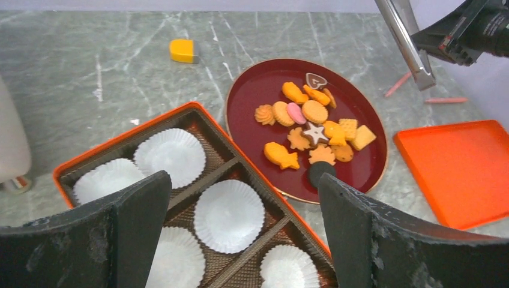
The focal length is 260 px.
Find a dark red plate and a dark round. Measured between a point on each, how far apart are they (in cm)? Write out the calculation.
Dark red plate: pixel (255, 91), depth ≈ 48.4 cm
Dark round: pixel (320, 167), depth ≈ 41.1 cm
Difference across the image ≈ 17.1 cm
Depth difference = 48.4 − 41.1 = 7.3 cm
Total distance = √(difference across the image² + depth difference²) = √(17.1² + 7.3²) = 18.6 cm
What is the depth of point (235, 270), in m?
0.289
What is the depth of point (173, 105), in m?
0.432
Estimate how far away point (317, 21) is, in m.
0.660
